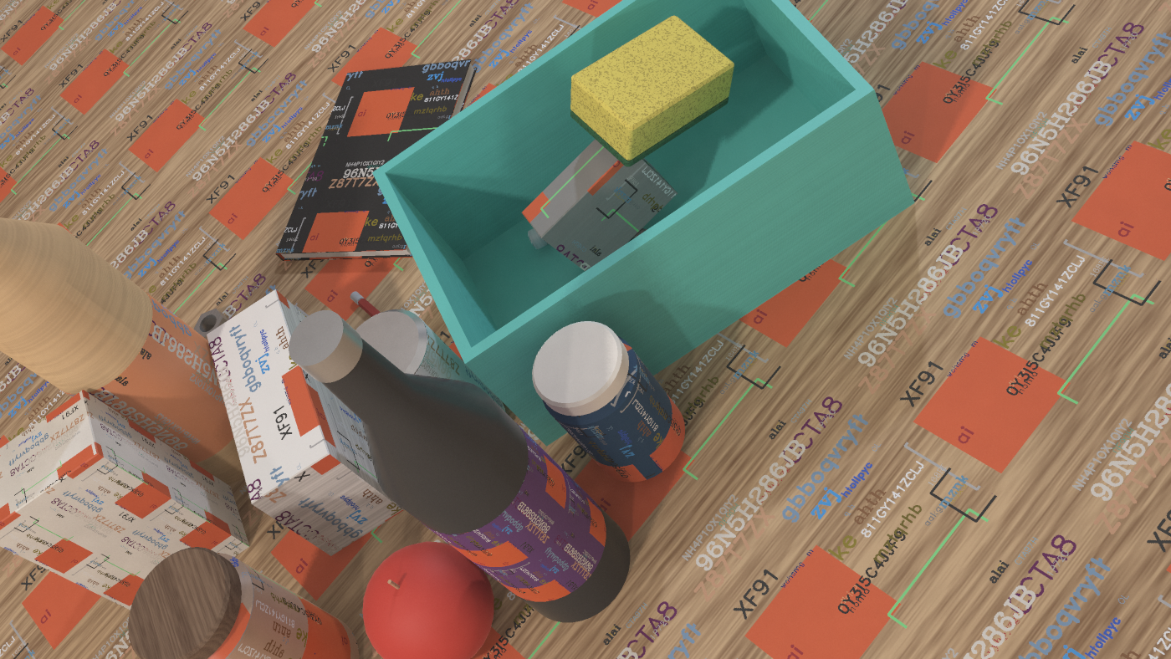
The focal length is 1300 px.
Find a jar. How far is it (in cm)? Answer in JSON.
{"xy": [608, 401], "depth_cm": 77.3}
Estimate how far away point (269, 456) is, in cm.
86.6
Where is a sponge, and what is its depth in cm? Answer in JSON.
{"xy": [651, 90], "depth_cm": 84.9}
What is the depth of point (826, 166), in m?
0.814
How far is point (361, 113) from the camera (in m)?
1.145
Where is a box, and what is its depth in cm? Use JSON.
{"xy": [294, 432], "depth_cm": 86.7}
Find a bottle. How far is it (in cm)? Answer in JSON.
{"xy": [472, 475], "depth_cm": 67.2}
